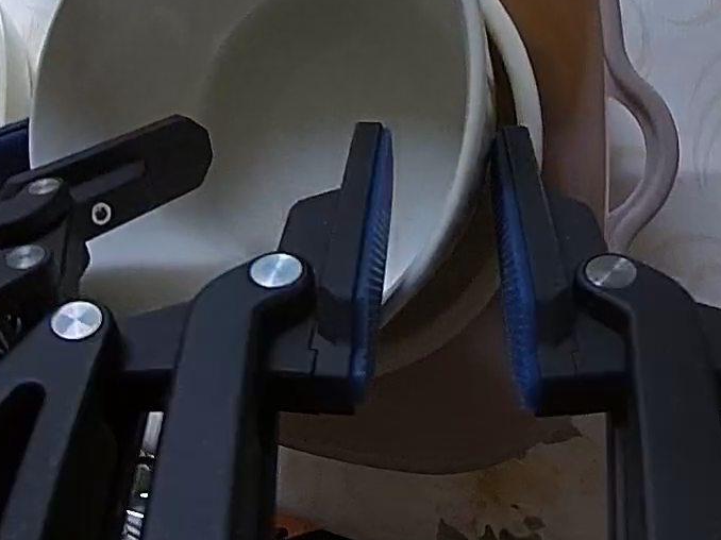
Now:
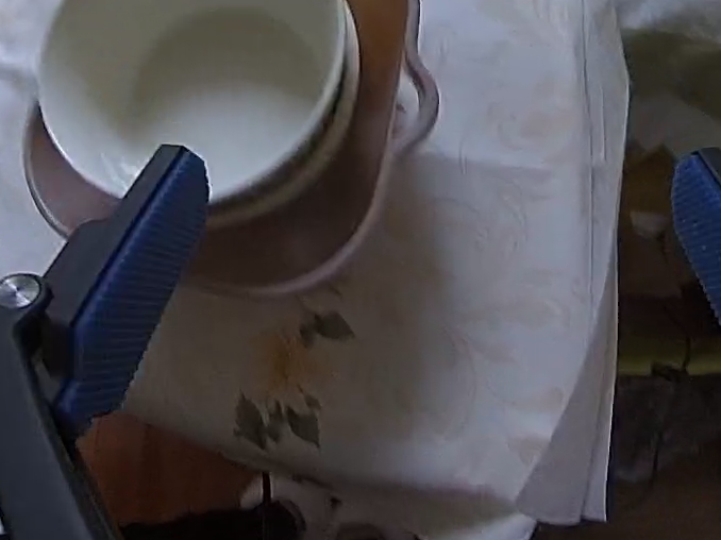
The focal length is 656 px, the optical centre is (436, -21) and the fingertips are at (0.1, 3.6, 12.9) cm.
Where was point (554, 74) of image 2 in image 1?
out of view
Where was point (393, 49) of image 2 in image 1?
[580, 28]
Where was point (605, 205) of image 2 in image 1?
out of view
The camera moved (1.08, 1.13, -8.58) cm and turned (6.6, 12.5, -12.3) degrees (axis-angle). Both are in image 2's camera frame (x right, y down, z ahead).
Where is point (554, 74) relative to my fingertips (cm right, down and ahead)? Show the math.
Same point in image 1: out of view, so can't triangulate
Estimated depth ≈ 26.7 cm
Right of the camera = (x − centre x) × depth / focal length = (554 − 436) × 26.7 / 656 = 4.8 cm
Down from the camera = (y − centre y) × depth / focal length = (74 − (-21)) × 26.7 / 656 = 3.9 cm
Offset = (right, down, depth) − fingertips = (4.8, 3.9, 26.7) − (0.1, 3.6, 12.9) = (4.7, 0.3, 13.8) cm
Would closing now pinch that exact spot? no
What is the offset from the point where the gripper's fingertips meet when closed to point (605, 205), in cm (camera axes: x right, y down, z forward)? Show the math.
Same point in image 1: out of view, so can't triangulate
Estimated depth ≈ 20.4 cm
Right of the camera ≈ 5.6 cm
Down from the camera ≈ 7.5 cm
Offset = (right, down, depth) − fingertips = (5.6, 7.5, 20.4) − (0.1, 3.6, 12.9) = (5.5, 3.9, 7.5) cm
Would closing now pinch that exact spot? no
